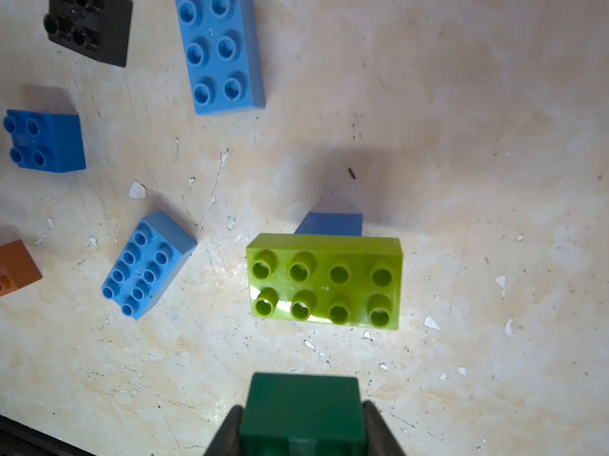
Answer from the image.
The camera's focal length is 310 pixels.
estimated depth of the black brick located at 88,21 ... 16 centimetres
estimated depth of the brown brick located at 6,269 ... 22 centimetres
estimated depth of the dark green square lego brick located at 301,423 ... 8 centimetres
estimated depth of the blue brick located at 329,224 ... 16 centimetres
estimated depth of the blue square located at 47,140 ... 18 centimetres
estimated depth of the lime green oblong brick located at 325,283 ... 13 centimetres
